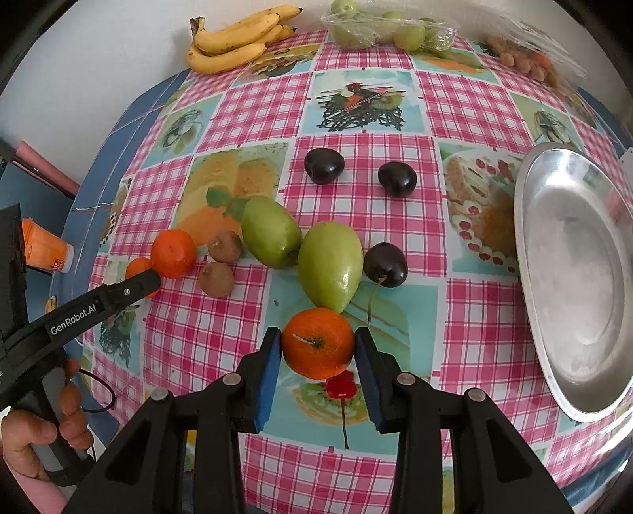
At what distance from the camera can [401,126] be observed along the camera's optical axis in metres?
0.176

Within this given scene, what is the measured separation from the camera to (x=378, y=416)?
66 mm

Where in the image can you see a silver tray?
[582, 276]

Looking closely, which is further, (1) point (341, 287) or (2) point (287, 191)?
(2) point (287, 191)

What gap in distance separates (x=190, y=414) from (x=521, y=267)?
16.8 centimetres

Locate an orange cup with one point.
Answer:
(43, 246)

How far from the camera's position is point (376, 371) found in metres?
0.081

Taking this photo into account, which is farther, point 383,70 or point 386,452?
point 383,70

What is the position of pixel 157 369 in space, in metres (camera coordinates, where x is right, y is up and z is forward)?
(-0.141, -0.087, 0.170)

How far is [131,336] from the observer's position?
0.186m

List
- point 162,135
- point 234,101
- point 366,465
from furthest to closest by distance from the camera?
point 162,135 > point 234,101 > point 366,465

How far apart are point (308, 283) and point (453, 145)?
0.168 metres

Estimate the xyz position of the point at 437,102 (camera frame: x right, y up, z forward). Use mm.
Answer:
(121, 168, 175)

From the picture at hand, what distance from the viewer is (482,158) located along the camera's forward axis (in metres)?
0.152

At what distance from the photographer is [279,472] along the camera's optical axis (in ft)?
0.412

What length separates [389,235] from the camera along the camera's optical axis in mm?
156

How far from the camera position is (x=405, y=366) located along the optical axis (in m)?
0.132

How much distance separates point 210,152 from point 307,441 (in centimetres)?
27.7

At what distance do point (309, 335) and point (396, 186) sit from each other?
0.109 metres
